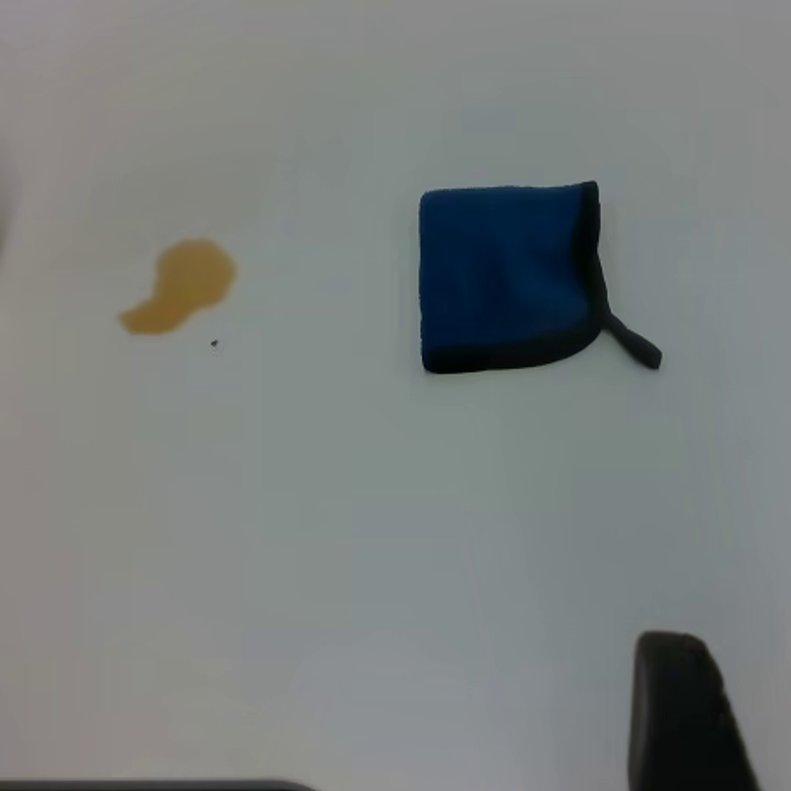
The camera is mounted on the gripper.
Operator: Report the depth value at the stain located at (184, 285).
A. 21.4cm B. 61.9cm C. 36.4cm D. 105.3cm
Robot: B
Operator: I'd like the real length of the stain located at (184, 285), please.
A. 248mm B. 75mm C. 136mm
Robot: B
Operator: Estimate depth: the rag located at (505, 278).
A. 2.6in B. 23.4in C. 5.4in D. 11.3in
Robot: B
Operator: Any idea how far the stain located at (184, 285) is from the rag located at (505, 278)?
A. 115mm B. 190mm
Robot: B
